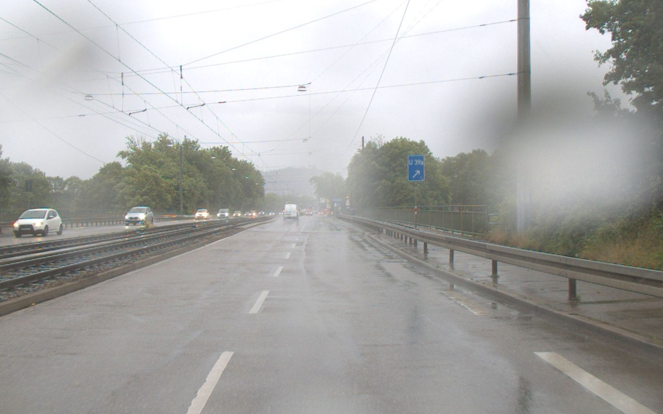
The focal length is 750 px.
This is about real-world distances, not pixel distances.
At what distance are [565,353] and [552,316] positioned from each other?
2886 millimetres

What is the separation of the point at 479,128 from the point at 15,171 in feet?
137

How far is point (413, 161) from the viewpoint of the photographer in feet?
90.8

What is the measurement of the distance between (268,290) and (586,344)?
6680 millimetres

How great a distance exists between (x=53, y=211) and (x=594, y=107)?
103ft

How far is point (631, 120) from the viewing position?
24.5 metres

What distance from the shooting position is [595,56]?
993 inches

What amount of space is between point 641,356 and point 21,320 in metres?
7.52

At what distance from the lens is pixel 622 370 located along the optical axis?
713cm

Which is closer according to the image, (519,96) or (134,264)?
(134,264)

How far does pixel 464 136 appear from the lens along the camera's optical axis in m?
27.4

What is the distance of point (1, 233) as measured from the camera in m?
45.6

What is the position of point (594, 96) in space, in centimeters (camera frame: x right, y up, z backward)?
(891, 357, -2524)

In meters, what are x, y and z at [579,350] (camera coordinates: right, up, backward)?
(2.70, -1.49, -8.11)

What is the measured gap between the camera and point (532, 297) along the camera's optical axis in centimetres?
1212

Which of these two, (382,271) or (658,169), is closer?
(658,169)

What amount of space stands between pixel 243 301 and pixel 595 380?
262 inches

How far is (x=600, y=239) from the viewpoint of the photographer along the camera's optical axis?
18.9 m

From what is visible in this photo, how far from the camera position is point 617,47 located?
25009 millimetres

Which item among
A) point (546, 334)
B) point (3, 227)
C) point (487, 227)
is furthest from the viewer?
point (3, 227)

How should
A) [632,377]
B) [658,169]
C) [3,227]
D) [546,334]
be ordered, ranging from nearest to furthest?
[632,377]
[546,334]
[658,169]
[3,227]

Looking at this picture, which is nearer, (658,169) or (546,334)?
(546,334)

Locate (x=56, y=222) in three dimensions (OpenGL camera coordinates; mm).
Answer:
(-16053, -874, -43757)
